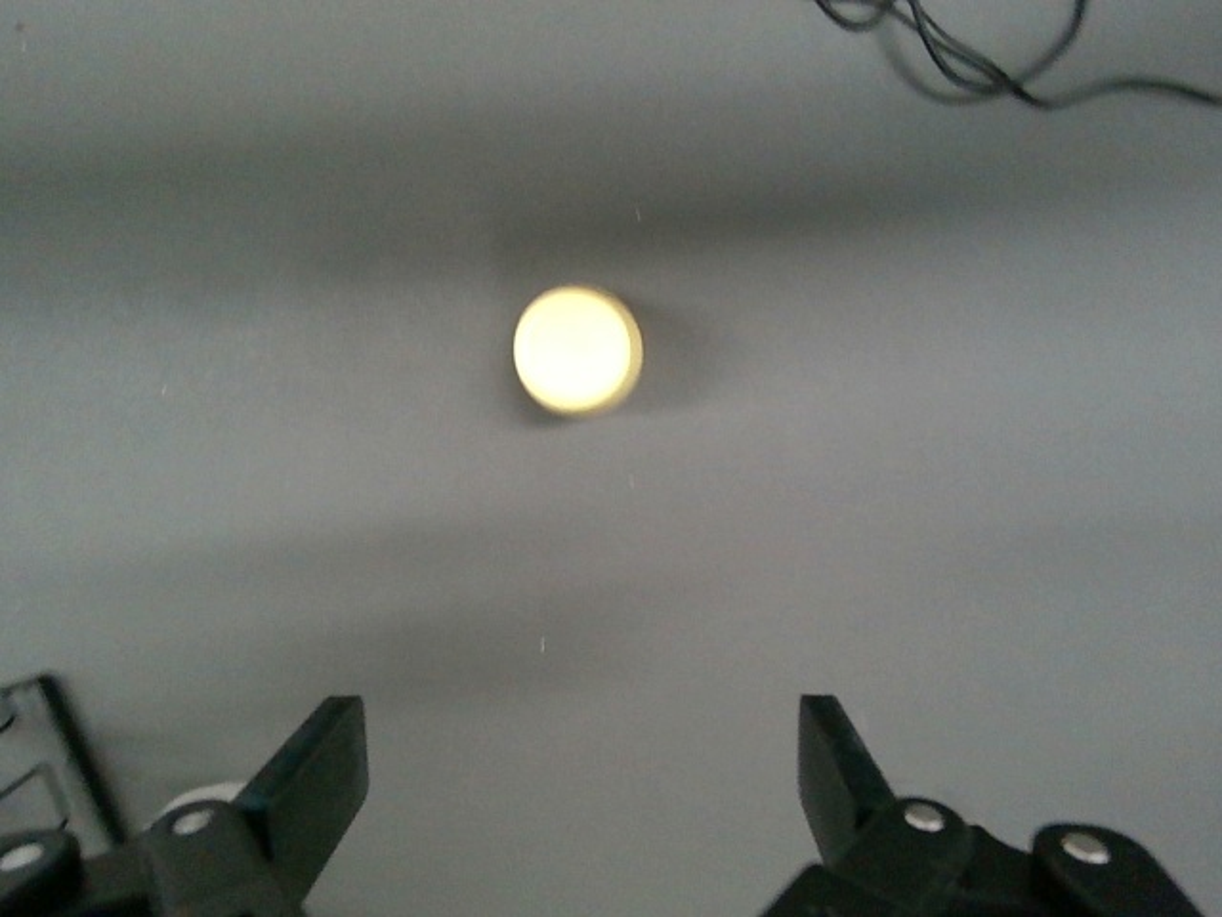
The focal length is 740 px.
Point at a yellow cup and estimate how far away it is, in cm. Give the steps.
Location: (577, 348)
Edge pixels: (578, 285), (578, 415)
Apparent span = 415 - 285 = 130 px
Actual span ≈ 6.4 cm
Distance = focal length * actual span / apparent span = 740 * 6.4 / 130 = 36.4 cm
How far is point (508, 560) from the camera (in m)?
0.466
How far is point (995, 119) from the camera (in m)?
0.435
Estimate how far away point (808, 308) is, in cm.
44.8
